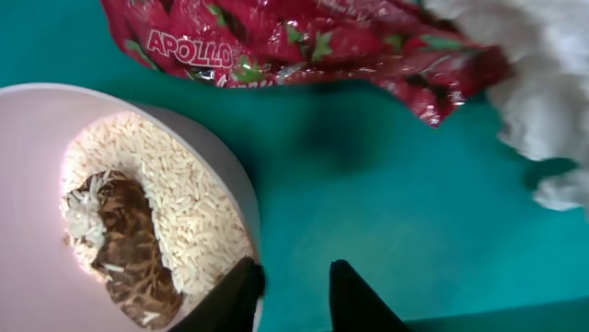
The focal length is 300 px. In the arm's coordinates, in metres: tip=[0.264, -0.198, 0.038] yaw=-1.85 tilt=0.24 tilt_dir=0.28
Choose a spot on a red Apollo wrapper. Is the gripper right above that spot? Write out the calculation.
Red Apollo wrapper: at (224, 42)
Where the gripper would land: (305, 217)
Error right in the image: about -0.025 m
Error up in the image: about 0.071 m
Image right, in the arm's axes = (cos(yaw), sin(yaw)) = (cos(-1.85), sin(-1.85)) = (-0.276, -0.961)
Image up, in the arm's axes = (-sin(yaw), cos(yaw)) = (0.961, -0.276)
Move = error right * image right + error up * image up = -0.025 * (-0.276, -0.961) + 0.071 * (0.961, -0.276) = (0.075, 0.004) m
New position = tip + move = (0.264, -0.198) + (0.075, 0.004) = (0.339, -0.194) m
Distance to move = sqrt(0.075^2 + 0.004^2) = 0.075 m
Lined up (within 0.02 m)? 0.075 >= 0.02, so no
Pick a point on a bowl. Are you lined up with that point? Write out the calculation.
Bowl: at (53, 300)
Where the gripper would land: (305, 217)
Error right in the image: about -0.107 m
Error up in the image: about -0.034 m
Image right, in the arm's axes = (cos(yaw), sin(yaw)) = (cos(-1.85), sin(-1.85)) = (-0.276, -0.961)
Image up, in the arm's axes = (-sin(yaw), cos(yaw)) = (0.961, -0.276)
Move = error right * image right + error up * image up = -0.107 * (-0.276, -0.961) + (-0.034) * (0.961, -0.276) = (-0.003, 0.112) m
New position = tip + move = (0.264, -0.198) + (-0.003, 0.112) = (0.261, -0.086) m
Distance to move = sqrt((-0.003)^2 + 0.112^2) = 0.112 m
Lined up (within 0.02 m)? 0.112 >= 0.02, so no
